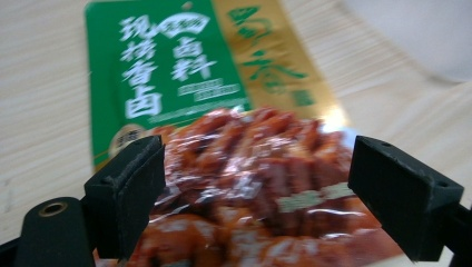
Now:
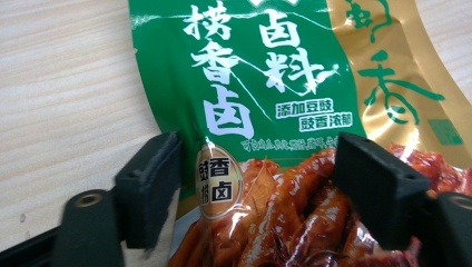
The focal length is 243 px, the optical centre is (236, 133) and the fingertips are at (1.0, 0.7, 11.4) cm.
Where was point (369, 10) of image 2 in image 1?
[253, 28]
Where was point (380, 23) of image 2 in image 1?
[260, 35]
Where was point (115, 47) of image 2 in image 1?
[78, 67]
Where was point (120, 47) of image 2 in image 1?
[82, 66]
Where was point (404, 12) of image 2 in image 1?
[280, 27]
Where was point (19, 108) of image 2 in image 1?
[8, 113]
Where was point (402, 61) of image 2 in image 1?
[276, 55]
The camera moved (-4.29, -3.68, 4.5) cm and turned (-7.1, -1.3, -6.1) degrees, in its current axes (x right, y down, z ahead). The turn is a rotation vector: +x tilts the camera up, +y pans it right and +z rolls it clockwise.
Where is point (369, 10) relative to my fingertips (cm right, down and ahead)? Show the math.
Match in image 1: (253, 28)
Lens distortion: small
Corrected for the turn = (253, 28) rotated by (7.1, 1.3, 6.1) degrees = (273, -7)
Shift in x = 273 − 369 = -96 px
Pixels from centre = 273 − 236 = 37 px
Depth = (focal length × move right − pixels from centre × move ahead) / shift = (243 × (-4.29) − 37 × 4.5) / (-96) = (-1042.47 − 166.5) / (-96) = -1208.97 / (-96) = 12.6 cm
Right of the camera ≈ 7.0 cm
Down from the camera ≈ -6.5 cm
Offset = (right, down, depth) − fingertips = (7.0, -6.5, 12.6) − (1.0, 0.7, 11.4) = (6.0, -7.2, 1.2) cm
Would the fingertips close on that exact spot? no
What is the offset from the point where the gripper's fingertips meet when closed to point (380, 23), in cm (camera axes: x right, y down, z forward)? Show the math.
Match in image 1: (260, 35)
Lens distortion: small
Corrected for the turn = (260, 35) rotated by (7.1, 1.3, 6.1) degrees = (280, 1)
Shift in x = 280 − 380 = -100 px
Pixels from centre = 280 − 236 = 44 px
Depth = (focal length × move right − pixels from centre × move ahead) / shift = (243 × (-4.29) − 44 × 4.5) / (-100) = (-1042.47 − 198) / (-100) = -1240.47 / (-100) = 12.4 cm
Right of the camera = (x − centre x) × depth / focal length = (380 − 236) × 12.4 / 243 = 7.3 cm
Down from the camera = (y − centre y) × depth / focal length = (23 − 133) × 12.4 / 243 = -5.6 cm
Offset = (right, down, depth) − fingertips = (7.3, -5.6, 12.4) − (1.0, 0.7, 11.4) = (6.3, -6.3, 1.0) cm
Would the fingertips close on that exact spot? no
